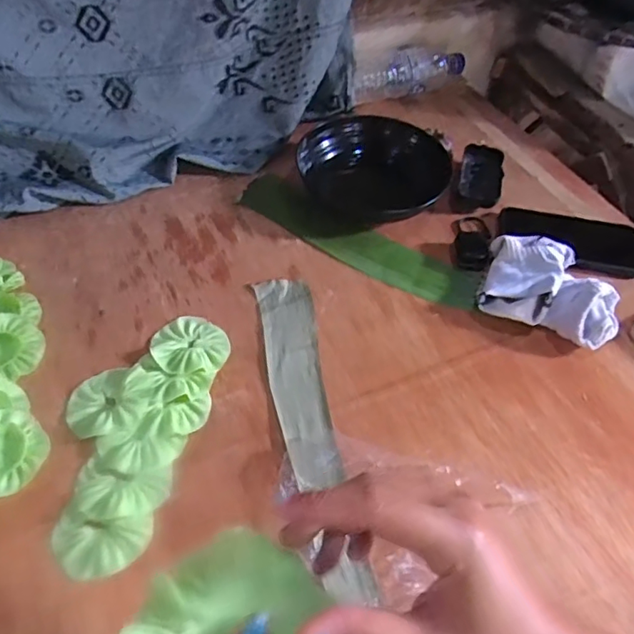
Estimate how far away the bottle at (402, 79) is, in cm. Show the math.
Edge pixels: (353, 85), (465, 57)
Physical size ≈ 17.1 cm
Size in pixels = √((465 - 353)² + (85 - 57)²) = 115 px
Focal length ≈ 570 px
Depth = focal length × physical size / size in pixels = 570 × 17.1 / 115 = 84.8 cm
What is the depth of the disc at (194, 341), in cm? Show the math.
Edge pixels: (149, 345), (230, 345)
Physical size ≈ 7.8 cm
Size in pixels = 230 - 149 = 81 px
Depth = focal length × physical size / size in pixels = 570 × 7.8 / 81 = 54.9 cm
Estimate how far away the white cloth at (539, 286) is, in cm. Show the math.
Edge pixels: (484, 279), (619, 326)
Physical size ≈ 15.3 cm
Size in pixels = √((619 - 484)² + (326 - 279)²) = 143 px
Depth = focal length × physical size / size in pixels = 570 × 15.3 / 143 = 61.0 cm
